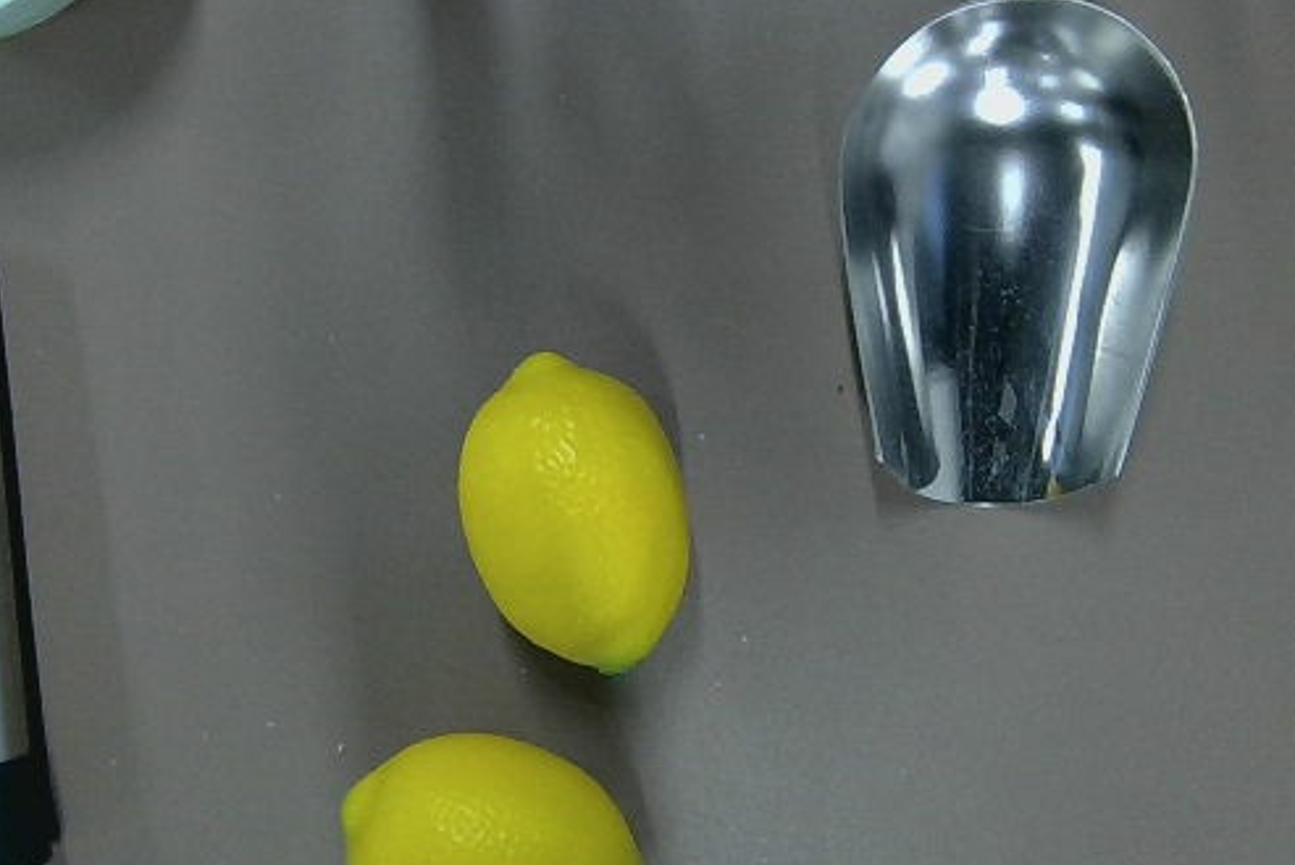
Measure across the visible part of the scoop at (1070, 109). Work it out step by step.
Actual size ≈ 8.9 cm
Edges: (857, 109), (1188, 109)
Apparent size = 1188 - 857 = 331 px
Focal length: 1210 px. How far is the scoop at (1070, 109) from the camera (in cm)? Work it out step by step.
Depth = focal length * actual size / apparent size = 1210 * 8.9 / 331 = 32.5 cm
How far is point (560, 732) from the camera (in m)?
0.38
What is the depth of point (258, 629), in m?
0.40
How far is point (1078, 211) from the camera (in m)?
0.34
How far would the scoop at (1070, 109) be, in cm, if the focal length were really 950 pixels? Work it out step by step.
Depth = focal length * actual size / apparent size = 950 * 8.9 / 331 = 25.5 cm
